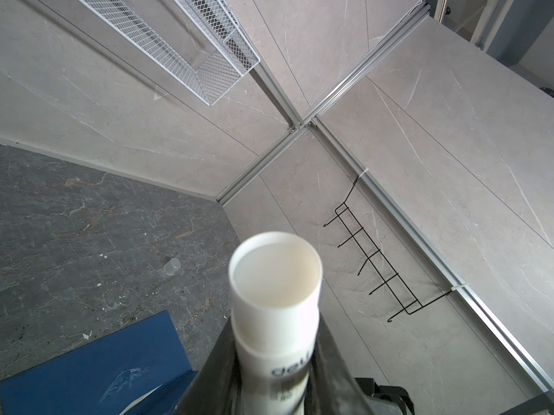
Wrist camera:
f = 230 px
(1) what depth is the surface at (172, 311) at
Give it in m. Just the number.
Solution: 0.462
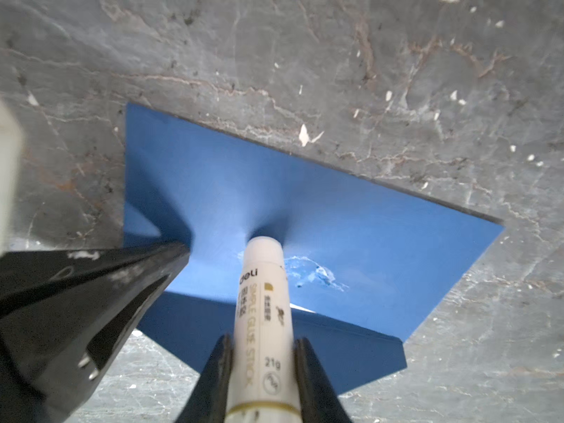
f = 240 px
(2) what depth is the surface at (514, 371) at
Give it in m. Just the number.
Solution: 0.238
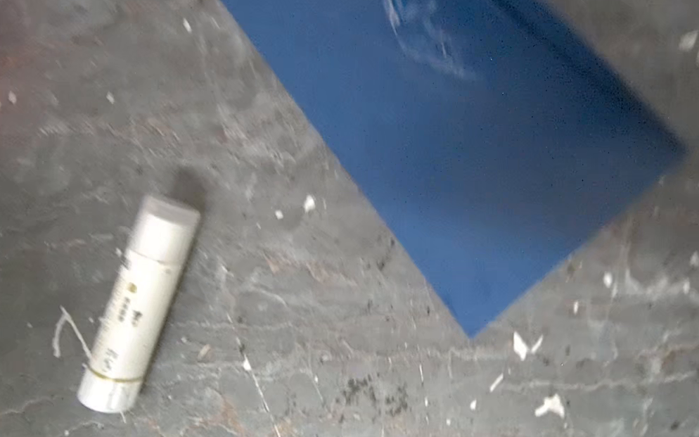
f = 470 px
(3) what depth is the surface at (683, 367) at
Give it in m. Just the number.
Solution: 0.163
